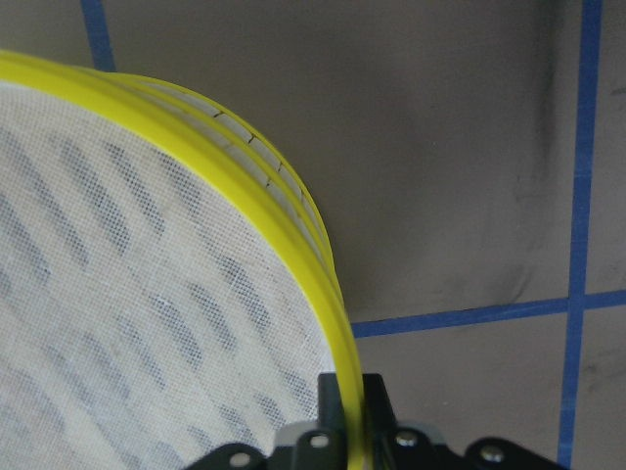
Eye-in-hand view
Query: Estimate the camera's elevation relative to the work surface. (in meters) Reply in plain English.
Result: The lens's height over the work surface is 0.24 meters.
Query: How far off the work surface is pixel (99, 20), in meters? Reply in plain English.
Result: Relative to the work surface, the height of pixel (99, 20) is 0.00 meters.
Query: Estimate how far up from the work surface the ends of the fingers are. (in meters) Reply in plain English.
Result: To bring its tips level with the work surface, the hand must descend 0.10 meters.
